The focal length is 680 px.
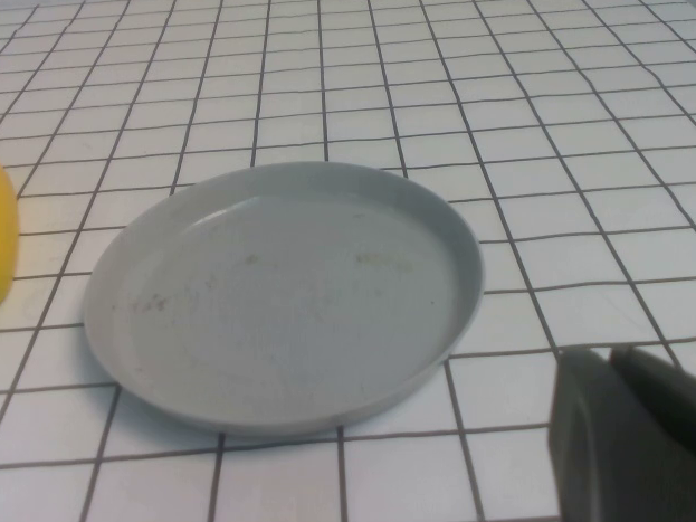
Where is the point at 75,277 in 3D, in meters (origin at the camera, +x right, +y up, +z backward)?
(-0.143, -0.009, -0.358)

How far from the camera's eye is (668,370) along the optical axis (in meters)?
0.103

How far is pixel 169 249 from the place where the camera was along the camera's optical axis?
1.207ft

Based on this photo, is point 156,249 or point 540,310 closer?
point 540,310

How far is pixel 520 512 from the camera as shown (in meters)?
0.239

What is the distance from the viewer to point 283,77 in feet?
1.768

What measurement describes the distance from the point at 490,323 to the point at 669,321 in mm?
79

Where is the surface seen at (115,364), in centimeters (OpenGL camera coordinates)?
(-10.1, -4.5, -29.6)

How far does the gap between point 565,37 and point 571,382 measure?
524mm

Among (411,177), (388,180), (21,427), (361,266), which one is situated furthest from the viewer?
(411,177)

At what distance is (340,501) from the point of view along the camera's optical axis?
246mm

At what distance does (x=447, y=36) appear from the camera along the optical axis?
1.921 feet

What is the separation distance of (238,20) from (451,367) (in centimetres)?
46.4

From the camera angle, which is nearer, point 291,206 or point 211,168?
point 291,206

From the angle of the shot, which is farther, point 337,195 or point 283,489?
point 337,195

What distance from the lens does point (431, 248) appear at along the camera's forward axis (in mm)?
353

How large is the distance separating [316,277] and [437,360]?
9.0 cm

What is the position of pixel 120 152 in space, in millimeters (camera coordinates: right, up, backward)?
(-153, 73, -459)

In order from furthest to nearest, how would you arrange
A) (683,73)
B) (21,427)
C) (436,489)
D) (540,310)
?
(683,73), (540,310), (21,427), (436,489)

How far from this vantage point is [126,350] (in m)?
0.310

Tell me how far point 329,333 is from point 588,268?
0.135m

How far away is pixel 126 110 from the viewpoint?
508 mm

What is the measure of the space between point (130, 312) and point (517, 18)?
0.447 metres
